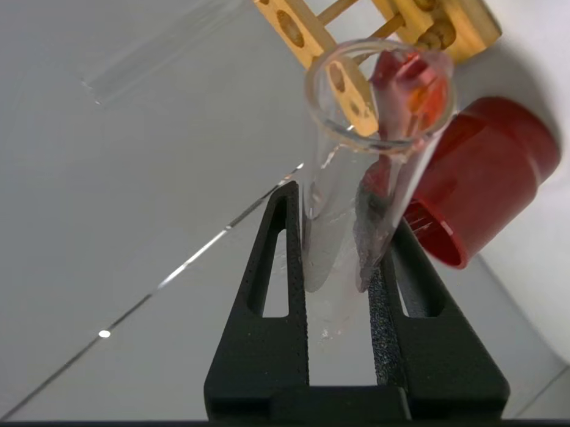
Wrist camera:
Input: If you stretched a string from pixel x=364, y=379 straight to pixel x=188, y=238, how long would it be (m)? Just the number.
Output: 0.262
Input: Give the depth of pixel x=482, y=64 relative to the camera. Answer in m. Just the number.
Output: 0.242
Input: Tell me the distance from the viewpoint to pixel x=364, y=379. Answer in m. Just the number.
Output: 0.461
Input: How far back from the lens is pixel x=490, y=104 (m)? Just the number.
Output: 0.246
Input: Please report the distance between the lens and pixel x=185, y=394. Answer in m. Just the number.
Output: 0.437
